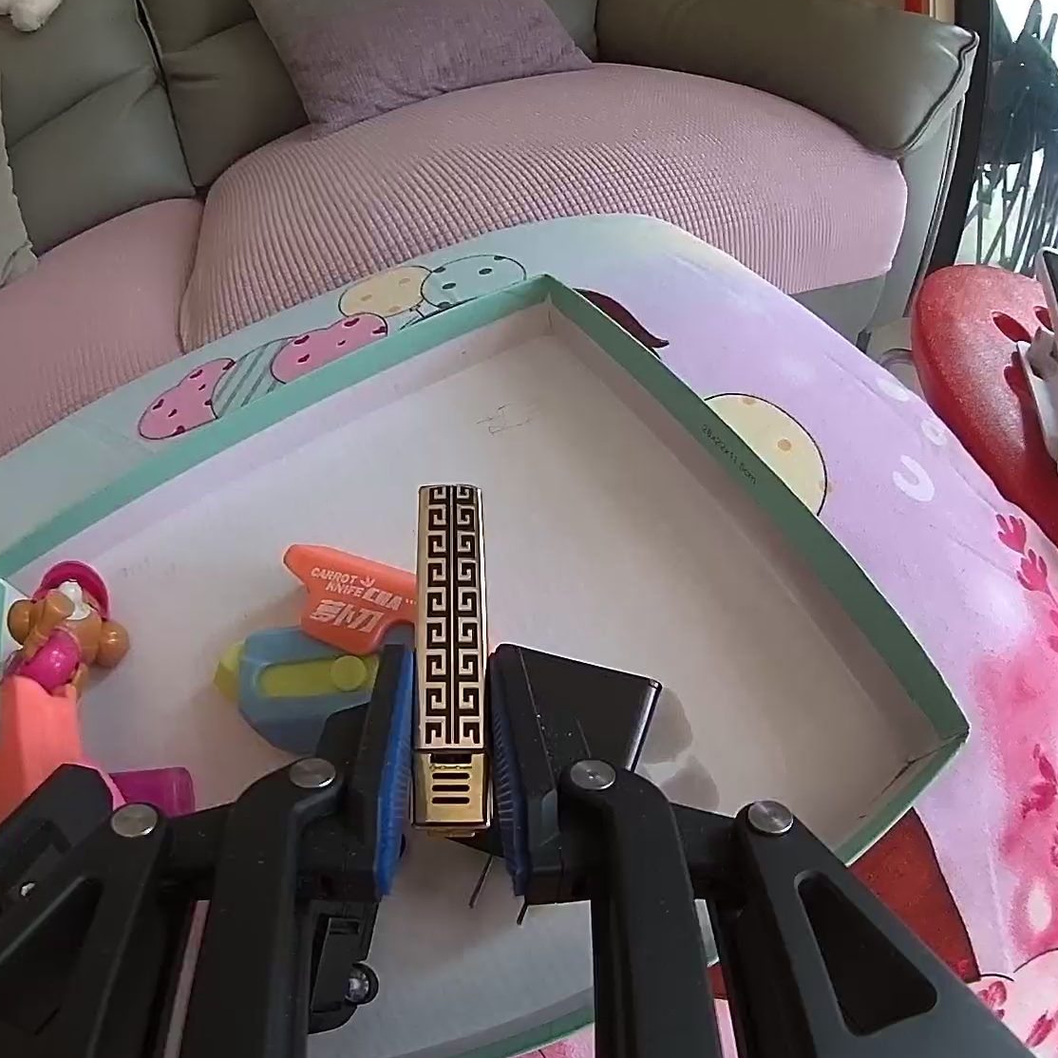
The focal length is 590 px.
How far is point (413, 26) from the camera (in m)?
0.55
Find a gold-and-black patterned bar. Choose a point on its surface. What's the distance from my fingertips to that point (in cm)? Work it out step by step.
Where the fingertips would meet: at (448, 670), depth: about 12.9 cm
Gold-and-black patterned bar: at (451, 801), depth: about 10.3 cm
Forward = object depth - fingertip depth = 10.3 - 12.9 = -2.6 cm
Right of the fingertips: about 0.0 cm
Down from the fingertips: about 2.0 cm
Straight-line distance = sqrt(forward^2 + right^2 + down^2) = sqrt((-2.6)^2 + 0.0^2 + 2.0^2) = 3.3 cm
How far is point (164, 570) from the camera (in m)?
0.22
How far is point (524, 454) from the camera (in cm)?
21.2
